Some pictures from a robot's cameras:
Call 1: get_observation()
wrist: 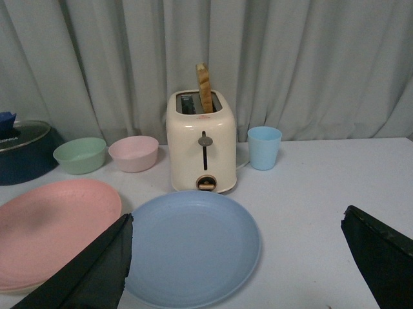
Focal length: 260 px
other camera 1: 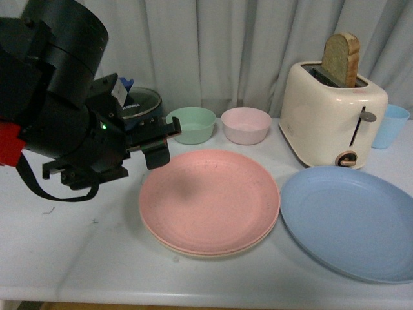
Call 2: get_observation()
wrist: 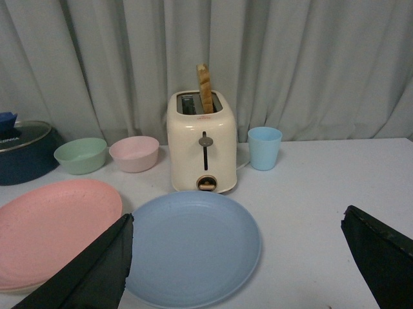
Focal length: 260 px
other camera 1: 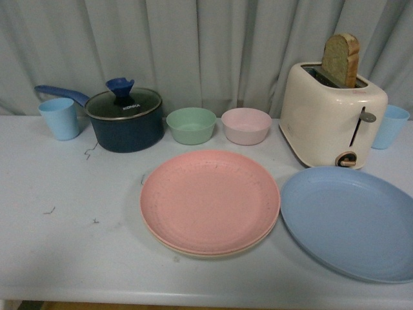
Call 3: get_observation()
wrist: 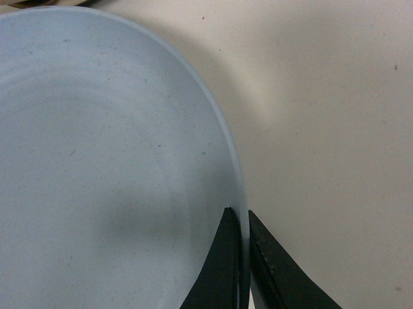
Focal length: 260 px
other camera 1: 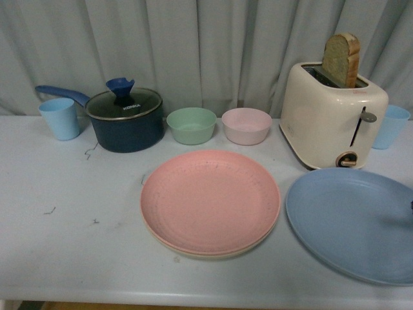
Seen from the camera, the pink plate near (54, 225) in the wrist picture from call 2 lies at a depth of 45.5 centimeters.
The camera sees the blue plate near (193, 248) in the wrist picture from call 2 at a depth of 40.6 centimeters.
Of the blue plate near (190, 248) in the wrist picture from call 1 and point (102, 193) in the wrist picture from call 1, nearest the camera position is the blue plate near (190, 248) in the wrist picture from call 1.
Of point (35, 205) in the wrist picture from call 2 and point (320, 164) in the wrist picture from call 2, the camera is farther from point (320, 164) in the wrist picture from call 2.
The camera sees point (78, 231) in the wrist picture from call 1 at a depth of 44.1 centimeters.
